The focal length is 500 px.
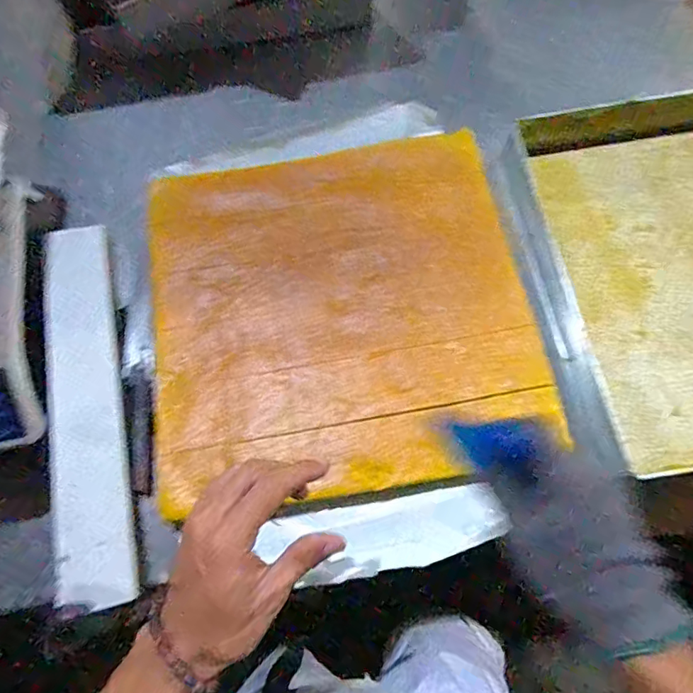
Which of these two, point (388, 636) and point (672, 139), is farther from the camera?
point (672, 139)

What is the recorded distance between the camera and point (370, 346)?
576 millimetres

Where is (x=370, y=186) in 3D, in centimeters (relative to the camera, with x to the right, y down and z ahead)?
(3.2, -20.9, 65.5)

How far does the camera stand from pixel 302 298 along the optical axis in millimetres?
602

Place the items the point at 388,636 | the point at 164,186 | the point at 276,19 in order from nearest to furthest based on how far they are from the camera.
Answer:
the point at 388,636 → the point at 164,186 → the point at 276,19

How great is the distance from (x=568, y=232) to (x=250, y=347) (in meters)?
0.428

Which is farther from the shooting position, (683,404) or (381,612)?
(683,404)

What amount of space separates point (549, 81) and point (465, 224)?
1.082 feet

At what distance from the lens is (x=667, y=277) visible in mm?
618

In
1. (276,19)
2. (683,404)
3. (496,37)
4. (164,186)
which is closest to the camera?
(683,404)

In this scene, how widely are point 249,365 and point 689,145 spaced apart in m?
0.662

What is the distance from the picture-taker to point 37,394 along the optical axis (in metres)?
0.560

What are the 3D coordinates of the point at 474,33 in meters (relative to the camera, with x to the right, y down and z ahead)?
(0.201, -0.492, 0.789)

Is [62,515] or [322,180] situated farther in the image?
[322,180]

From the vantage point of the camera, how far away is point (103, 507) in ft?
1.718

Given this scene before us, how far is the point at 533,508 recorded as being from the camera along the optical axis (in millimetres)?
510

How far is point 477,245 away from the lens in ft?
2.005

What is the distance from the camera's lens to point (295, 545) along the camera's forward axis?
315 mm

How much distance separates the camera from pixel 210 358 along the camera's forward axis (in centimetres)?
57.6

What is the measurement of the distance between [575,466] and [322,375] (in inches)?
11.00

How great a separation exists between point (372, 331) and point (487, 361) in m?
0.134

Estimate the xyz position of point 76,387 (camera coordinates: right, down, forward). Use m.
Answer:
(-0.306, 0.046, 0.568)

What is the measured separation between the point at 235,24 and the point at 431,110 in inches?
11.85
